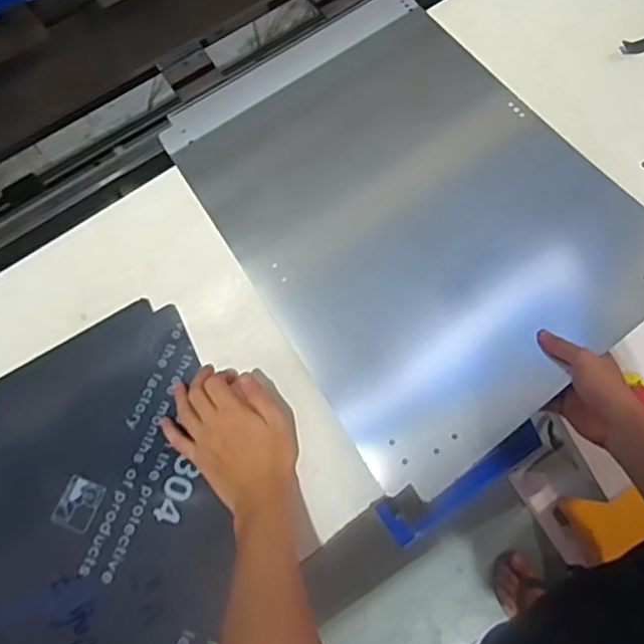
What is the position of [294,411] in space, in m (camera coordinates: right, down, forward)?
(-0.024, 0.090, 0.696)

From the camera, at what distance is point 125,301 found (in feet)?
2.524

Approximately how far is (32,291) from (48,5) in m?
0.343

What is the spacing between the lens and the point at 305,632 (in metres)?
0.527

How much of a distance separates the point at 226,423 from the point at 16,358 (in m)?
0.298

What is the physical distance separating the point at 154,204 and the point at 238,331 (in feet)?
0.715

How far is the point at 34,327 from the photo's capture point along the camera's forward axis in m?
0.789

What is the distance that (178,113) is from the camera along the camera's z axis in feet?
2.732

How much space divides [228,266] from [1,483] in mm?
318

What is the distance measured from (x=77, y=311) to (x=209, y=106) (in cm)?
31.6

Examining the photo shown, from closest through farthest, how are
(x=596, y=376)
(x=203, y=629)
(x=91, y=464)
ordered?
1. (x=596, y=376)
2. (x=203, y=629)
3. (x=91, y=464)

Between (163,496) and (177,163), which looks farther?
(177,163)

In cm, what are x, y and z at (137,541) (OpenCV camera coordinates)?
(-17.4, 20.6, 68.8)

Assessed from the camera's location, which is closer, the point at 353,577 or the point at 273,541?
the point at 273,541

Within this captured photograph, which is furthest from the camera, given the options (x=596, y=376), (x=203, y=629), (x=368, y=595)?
(x=368, y=595)

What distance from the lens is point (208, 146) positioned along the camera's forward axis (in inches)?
32.94

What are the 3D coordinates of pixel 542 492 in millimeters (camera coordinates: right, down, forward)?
(514, 383, 1401)

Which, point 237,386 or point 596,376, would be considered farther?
point 237,386

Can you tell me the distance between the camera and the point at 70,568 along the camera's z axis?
69.3 cm

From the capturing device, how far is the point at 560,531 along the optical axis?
4.562 feet

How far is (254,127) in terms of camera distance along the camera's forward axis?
0.860 meters

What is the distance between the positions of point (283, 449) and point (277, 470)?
22 millimetres

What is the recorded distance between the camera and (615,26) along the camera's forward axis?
71.9 centimetres
